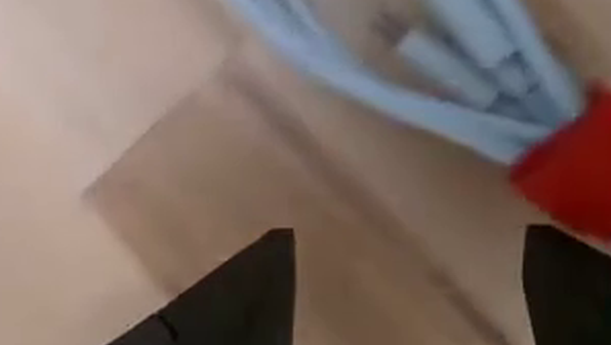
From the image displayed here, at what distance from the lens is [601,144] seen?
0.10m

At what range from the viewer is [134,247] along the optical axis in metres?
0.12

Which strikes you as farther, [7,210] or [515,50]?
[7,210]

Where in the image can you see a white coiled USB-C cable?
(427, 35)

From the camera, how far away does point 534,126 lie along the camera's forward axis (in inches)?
4.17

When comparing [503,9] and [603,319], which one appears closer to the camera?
[603,319]

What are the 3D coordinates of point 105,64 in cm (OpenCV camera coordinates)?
(-3.6, -2.0, 12.2)

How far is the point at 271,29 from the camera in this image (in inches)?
4.43

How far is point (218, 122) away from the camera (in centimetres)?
11.9

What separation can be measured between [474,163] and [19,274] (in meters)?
0.09

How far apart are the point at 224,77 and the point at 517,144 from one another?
0.05 metres

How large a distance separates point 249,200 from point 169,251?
0.02 metres

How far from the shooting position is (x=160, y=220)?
123 millimetres

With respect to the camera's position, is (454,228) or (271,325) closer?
(271,325)

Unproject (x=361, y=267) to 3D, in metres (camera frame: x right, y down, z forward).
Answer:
(0.010, 0.016, 0.116)

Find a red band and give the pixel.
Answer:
(587, 163)

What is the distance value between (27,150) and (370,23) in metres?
0.07

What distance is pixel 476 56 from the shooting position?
0.11 metres

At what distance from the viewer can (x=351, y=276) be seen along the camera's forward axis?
0.12m
